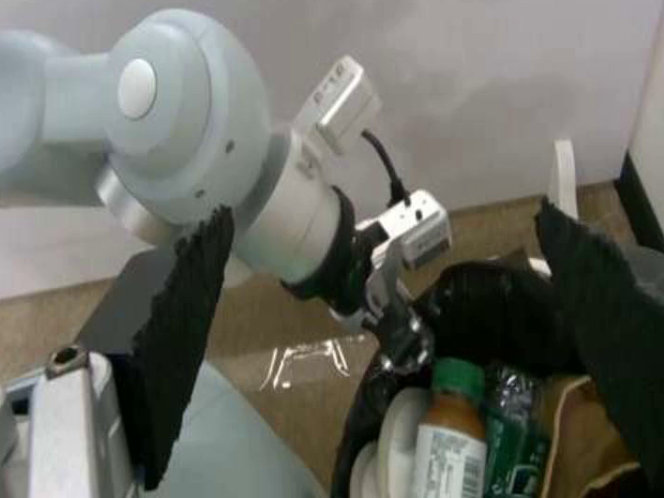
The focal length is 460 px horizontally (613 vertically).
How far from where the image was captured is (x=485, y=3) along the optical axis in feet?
1.767

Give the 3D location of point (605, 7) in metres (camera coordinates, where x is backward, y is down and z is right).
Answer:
(-0.538, -0.221, 0.333)

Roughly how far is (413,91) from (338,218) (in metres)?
0.312

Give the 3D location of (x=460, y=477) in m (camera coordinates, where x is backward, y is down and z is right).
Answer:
(-0.385, 0.145, 0.108)

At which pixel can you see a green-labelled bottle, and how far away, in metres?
[513, 457], 0.389 metres

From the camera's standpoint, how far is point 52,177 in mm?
323

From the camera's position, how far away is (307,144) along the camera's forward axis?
332 mm

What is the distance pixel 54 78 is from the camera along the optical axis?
302mm

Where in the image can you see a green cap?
[460, 378]

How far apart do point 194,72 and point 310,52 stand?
1.069ft

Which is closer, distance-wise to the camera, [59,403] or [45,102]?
[59,403]

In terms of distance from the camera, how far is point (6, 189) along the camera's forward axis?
0.327 m

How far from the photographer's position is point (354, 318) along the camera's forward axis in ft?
1.271

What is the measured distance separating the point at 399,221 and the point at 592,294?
273 mm

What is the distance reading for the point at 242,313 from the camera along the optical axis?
2.635 feet

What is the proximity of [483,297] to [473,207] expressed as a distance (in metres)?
0.367

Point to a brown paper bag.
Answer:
(577, 450)

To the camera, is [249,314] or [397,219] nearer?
[397,219]

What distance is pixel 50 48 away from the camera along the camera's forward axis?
0.312m

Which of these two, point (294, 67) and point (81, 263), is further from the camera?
point (81, 263)
